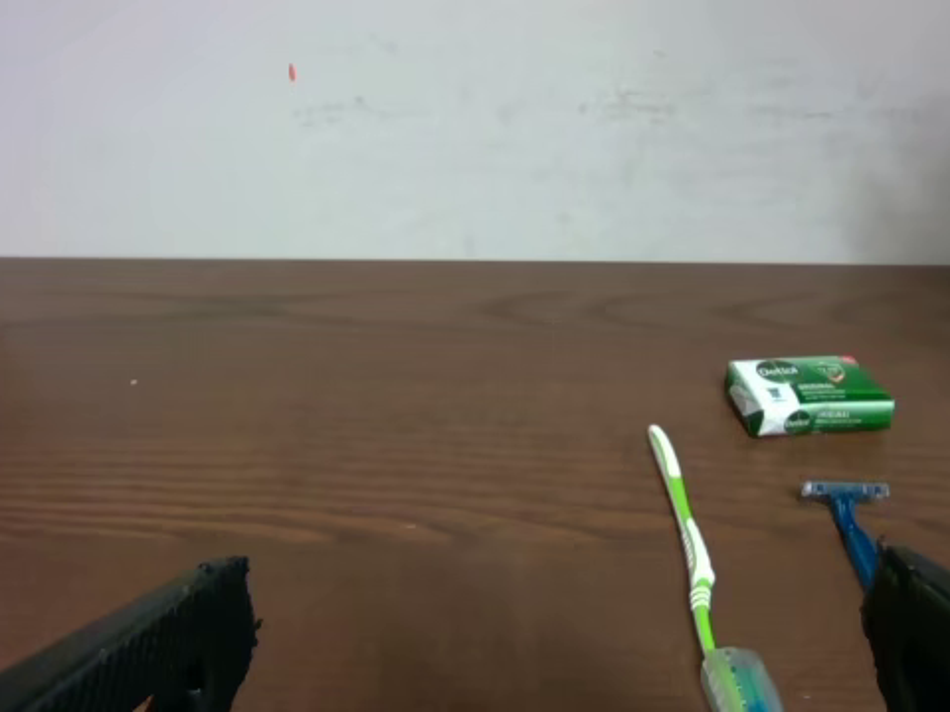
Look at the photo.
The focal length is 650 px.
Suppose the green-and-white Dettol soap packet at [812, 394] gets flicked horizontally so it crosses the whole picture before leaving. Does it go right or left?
left
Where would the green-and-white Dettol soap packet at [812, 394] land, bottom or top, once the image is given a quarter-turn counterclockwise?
top
